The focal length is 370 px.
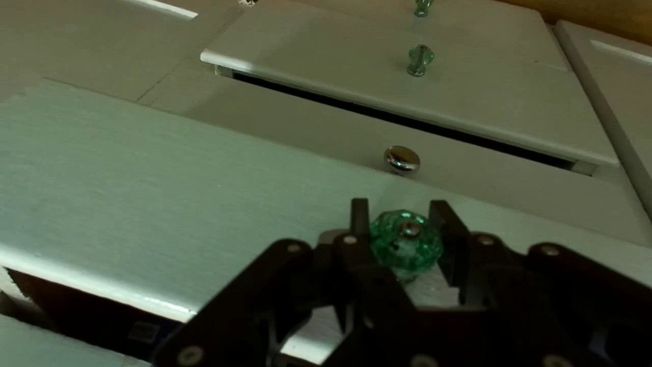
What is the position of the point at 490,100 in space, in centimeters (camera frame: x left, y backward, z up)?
(-18.5, -42.3, 9.6)

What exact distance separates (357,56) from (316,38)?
0.060 m

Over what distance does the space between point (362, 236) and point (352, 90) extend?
0.952ft

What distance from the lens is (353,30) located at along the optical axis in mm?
496

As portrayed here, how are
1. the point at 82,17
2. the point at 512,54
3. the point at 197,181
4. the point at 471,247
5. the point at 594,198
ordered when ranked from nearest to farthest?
the point at 471,247
the point at 197,181
the point at 594,198
the point at 82,17
the point at 512,54

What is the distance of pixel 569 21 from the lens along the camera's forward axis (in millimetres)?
708

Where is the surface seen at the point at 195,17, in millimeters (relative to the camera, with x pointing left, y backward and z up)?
(180, -511, 228)

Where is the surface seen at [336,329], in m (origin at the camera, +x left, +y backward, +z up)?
(-0.004, -0.146, -0.056)

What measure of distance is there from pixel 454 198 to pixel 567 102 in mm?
345

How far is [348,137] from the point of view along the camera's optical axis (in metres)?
0.352

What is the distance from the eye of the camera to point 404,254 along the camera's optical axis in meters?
0.143

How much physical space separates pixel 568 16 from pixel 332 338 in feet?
2.646

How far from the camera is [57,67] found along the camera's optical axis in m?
0.390

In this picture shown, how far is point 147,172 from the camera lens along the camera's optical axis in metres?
0.185

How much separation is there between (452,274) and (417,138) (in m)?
0.246

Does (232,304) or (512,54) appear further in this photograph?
(512,54)

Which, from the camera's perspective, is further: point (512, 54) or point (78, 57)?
point (512, 54)

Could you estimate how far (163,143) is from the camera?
20.0cm

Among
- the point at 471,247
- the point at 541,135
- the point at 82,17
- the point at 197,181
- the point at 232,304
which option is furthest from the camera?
the point at 82,17

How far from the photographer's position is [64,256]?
14.9 cm

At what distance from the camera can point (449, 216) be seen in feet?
0.489

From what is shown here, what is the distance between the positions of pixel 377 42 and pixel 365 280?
0.441 metres

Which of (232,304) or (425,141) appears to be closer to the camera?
(232,304)
